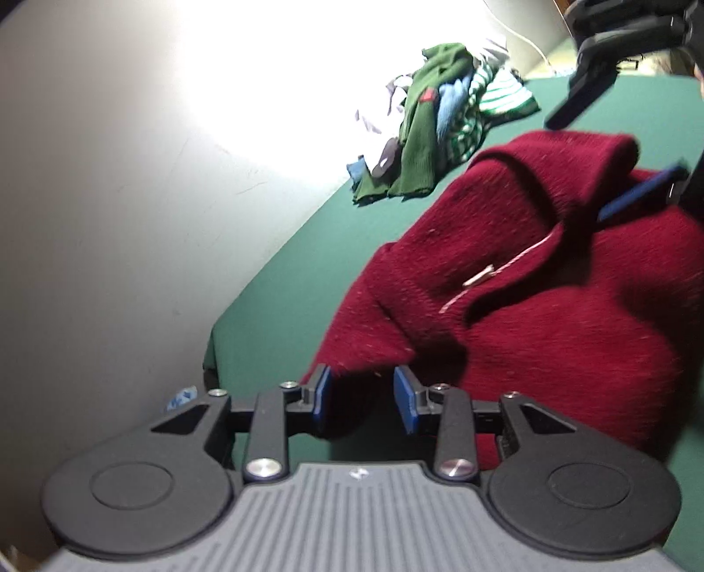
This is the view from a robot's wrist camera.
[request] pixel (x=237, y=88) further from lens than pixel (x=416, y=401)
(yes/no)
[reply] Yes
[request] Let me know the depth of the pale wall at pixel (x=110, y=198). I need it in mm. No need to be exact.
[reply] 470 mm
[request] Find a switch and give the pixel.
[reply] Not in frame
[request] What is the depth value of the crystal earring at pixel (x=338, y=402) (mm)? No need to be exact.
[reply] Not visible
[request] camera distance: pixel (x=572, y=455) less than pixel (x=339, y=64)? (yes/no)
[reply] Yes
